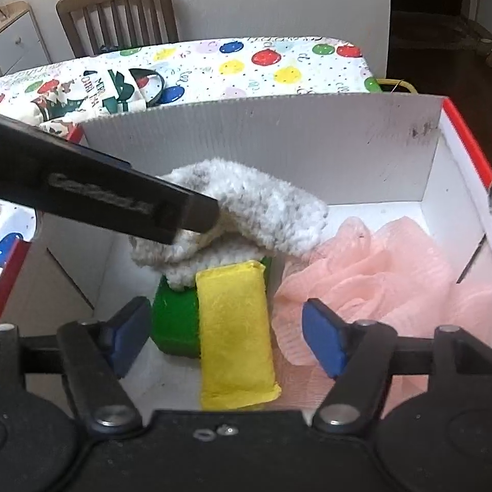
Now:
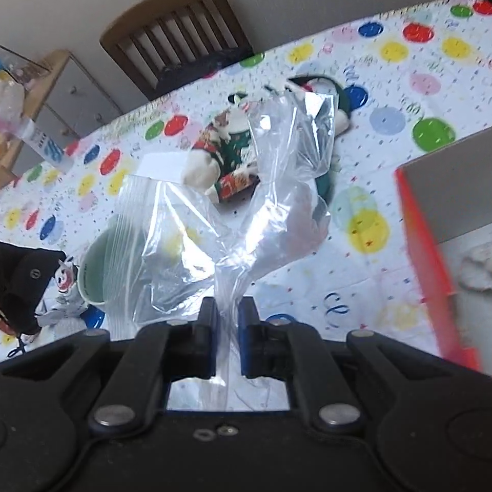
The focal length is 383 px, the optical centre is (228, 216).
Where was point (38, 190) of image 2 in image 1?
out of view
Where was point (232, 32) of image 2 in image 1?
[167, 30]
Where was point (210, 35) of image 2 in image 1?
[150, 28]
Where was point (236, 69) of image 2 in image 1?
[115, 55]
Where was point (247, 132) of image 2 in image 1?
[80, 101]
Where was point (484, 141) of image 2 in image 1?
[153, 117]
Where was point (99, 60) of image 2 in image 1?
[51, 21]
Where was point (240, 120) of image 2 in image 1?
[79, 91]
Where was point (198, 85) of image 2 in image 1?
[83, 61]
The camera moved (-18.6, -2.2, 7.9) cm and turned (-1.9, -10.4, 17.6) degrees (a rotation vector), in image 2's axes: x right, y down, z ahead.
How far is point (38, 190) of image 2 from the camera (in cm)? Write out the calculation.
Same point in image 1: out of view, so can't triangulate
Estimated depth ≈ 68.8 cm
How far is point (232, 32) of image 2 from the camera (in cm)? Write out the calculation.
Same point in image 1: (167, 30)
Lens distortion: too large to triangulate
Estimated depth ≈ 108.3 cm
